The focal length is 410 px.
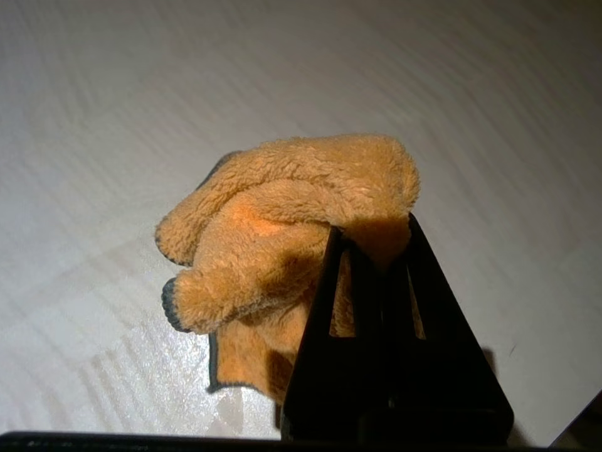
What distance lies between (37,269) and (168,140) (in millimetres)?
105

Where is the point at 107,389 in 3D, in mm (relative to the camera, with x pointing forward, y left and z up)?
(230, 105, -89)

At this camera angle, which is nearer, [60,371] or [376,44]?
[60,371]

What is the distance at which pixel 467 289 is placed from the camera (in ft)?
0.801

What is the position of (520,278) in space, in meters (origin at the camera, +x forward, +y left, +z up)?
(0.246, -0.140, -0.033)

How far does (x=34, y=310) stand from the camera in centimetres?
24.0

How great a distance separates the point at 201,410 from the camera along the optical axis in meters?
0.227

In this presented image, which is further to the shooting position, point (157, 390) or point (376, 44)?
point (376, 44)

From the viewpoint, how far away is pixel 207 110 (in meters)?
0.269

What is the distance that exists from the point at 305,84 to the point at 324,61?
22mm

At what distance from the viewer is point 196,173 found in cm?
25.9

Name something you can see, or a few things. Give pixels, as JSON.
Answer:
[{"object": "orange fleece cloth", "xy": [286, 214]}]

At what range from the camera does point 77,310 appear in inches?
9.44

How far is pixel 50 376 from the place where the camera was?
231 millimetres

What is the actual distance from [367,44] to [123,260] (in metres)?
0.213

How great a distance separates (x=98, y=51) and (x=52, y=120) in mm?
54

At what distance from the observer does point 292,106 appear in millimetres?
271
